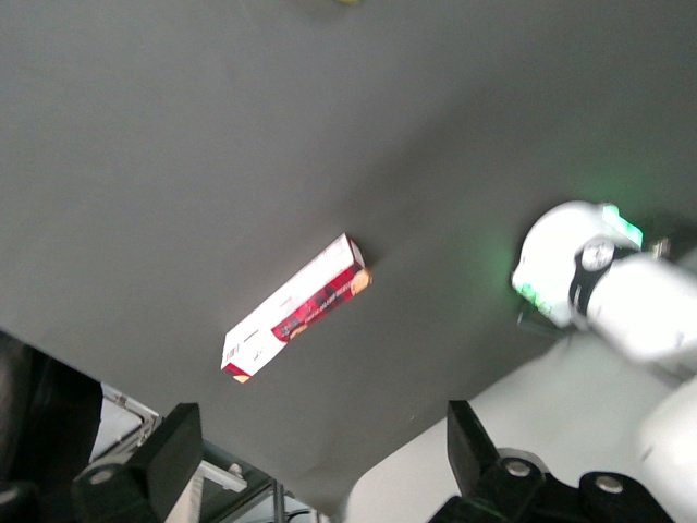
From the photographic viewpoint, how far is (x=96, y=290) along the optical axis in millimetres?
605

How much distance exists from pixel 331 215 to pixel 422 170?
0.454 feet

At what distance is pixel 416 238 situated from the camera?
636 mm

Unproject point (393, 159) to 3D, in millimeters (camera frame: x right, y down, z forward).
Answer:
(56, -143, 562)

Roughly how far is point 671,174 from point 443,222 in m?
0.353

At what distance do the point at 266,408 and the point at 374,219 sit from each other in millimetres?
406

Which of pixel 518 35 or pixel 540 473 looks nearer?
pixel 540 473

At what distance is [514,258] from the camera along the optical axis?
2.196 ft

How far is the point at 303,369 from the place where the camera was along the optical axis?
29.05 inches

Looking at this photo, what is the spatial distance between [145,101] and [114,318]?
0.329m

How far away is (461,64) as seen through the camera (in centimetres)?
51.5

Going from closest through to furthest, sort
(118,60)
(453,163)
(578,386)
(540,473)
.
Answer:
(540,473)
(118,60)
(453,163)
(578,386)

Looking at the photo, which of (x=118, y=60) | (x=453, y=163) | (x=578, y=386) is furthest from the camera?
(x=578, y=386)

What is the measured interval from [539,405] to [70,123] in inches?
32.67

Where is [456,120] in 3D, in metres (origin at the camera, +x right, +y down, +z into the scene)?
(0.137, -0.191, 0.547)

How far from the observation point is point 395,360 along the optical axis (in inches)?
29.88

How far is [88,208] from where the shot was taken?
1.787 ft

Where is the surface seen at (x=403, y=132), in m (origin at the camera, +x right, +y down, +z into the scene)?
(0.067, -0.174, 0.546)

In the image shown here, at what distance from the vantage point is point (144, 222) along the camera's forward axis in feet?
1.859

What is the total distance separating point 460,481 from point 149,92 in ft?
1.708

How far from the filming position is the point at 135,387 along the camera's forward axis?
699mm

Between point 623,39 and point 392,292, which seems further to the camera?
point 392,292

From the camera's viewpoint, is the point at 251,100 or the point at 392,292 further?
the point at 392,292
